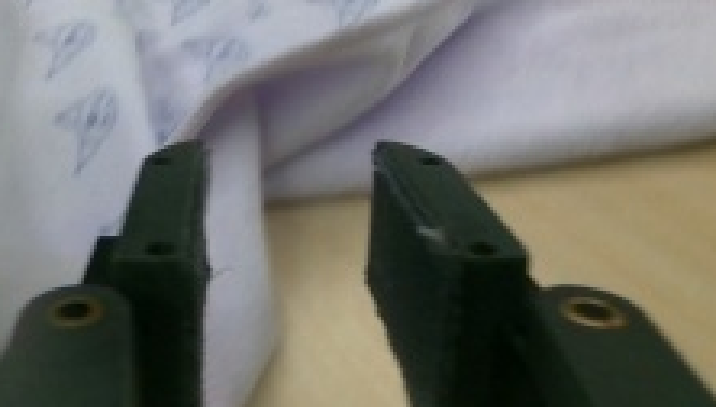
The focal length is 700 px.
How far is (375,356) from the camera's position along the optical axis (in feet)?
0.704

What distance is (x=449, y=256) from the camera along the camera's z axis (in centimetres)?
7.9

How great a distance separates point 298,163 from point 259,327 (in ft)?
0.234

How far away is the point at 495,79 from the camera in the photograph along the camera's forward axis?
0.275 meters

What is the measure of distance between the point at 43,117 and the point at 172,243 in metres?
0.182

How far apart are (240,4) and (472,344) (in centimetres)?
26.0

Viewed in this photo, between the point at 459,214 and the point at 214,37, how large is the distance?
0.233m

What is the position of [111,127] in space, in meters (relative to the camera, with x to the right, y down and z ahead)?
(-0.085, -0.026, 0.230)

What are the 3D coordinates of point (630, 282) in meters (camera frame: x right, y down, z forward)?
(0.076, 0.022, 0.221)

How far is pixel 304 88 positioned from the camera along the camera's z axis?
25.2 cm

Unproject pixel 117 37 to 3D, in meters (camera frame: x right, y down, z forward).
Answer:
(-0.092, -0.064, 0.256)

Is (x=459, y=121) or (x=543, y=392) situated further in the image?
(x=459, y=121)

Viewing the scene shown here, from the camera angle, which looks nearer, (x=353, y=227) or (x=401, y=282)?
(x=401, y=282)

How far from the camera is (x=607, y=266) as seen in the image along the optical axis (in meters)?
0.225

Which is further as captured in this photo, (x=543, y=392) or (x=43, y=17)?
(x=43, y=17)

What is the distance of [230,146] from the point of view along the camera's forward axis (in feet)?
0.768

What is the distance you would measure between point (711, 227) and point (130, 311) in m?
0.203

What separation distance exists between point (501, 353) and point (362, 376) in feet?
0.446

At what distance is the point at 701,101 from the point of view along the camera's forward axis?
0.840 ft

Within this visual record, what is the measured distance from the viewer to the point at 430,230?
8.5cm

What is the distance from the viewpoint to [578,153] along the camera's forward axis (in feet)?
0.827
